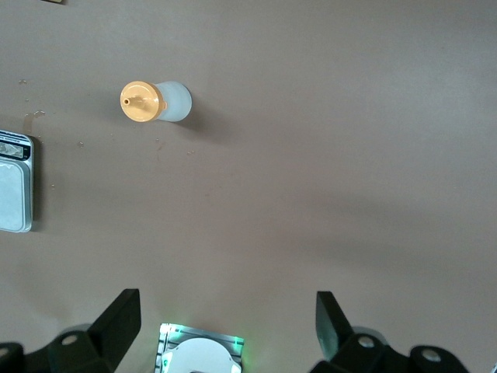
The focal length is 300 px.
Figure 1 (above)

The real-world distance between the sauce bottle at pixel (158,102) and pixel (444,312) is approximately 71.8 cm.
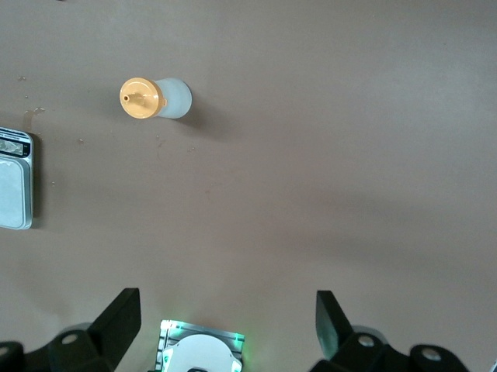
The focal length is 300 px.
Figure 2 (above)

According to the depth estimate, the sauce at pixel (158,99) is 39.4 cm from the camera.
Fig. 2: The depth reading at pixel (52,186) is 60.7 cm.
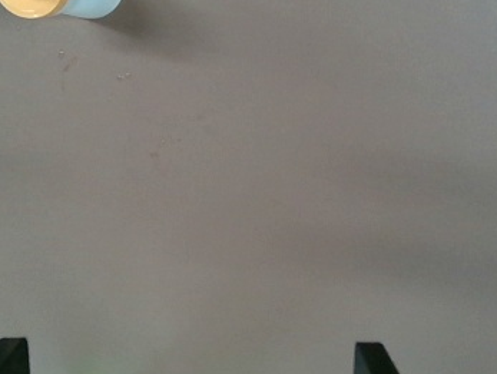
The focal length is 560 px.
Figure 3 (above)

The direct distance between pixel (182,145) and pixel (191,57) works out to 9.3 cm.
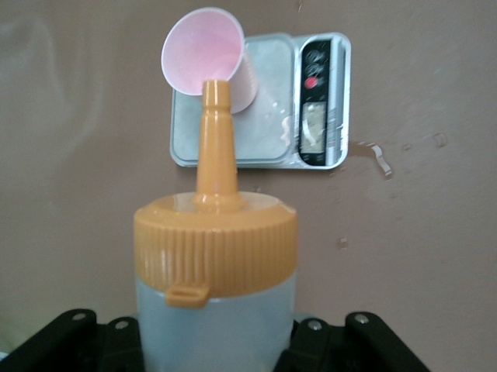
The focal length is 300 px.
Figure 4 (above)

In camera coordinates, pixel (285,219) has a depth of 25.1 cm.
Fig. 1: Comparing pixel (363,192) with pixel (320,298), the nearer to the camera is pixel (320,298).
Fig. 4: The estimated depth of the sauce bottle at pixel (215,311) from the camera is 7.6 cm.
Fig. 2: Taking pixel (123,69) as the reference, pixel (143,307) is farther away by 14.5 cm.
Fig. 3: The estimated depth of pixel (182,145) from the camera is 58.9 cm.
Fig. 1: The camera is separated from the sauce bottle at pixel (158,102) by 39.6 cm.
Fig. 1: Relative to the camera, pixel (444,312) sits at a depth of 65.4 cm.
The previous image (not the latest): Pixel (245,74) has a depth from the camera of 56.2 cm.
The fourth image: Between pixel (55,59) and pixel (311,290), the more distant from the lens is pixel (55,59).
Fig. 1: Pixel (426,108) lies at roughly 54.0 cm from the camera.
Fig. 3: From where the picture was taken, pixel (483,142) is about 58.4 cm away.
